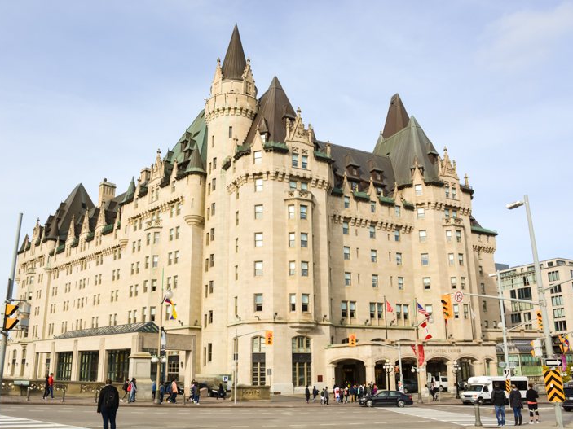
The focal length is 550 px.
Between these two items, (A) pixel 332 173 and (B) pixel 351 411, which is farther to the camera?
(A) pixel 332 173

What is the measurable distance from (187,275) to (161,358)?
23428mm

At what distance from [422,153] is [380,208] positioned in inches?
455

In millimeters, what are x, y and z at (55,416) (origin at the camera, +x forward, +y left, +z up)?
(28872, 12271, -10752)

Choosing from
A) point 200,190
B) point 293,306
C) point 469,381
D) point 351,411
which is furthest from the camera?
point 200,190

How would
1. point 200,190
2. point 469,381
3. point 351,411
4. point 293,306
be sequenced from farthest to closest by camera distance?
point 200,190 > point 293,306 > point 469,381 > point 351,411

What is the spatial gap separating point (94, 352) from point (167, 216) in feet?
65.7

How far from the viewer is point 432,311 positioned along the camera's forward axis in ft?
233

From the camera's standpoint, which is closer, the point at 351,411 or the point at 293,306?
the point at 351,411

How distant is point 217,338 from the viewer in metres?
63.0

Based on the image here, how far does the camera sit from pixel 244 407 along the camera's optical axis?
4170cm

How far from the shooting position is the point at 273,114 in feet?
222

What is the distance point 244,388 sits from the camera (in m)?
47.4

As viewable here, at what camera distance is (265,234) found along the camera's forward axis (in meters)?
60.9

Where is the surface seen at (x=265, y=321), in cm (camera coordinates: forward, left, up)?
(5806, 226, -1143)

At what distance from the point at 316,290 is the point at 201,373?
17.0 m

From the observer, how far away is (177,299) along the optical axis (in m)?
69.1

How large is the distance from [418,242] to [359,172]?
12.8 m

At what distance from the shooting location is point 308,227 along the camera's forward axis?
2439 inches

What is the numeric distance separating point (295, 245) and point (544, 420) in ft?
111

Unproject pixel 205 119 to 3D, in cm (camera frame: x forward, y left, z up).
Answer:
(7388, 1094, 1293)

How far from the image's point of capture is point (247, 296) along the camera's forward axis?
59.3 metres
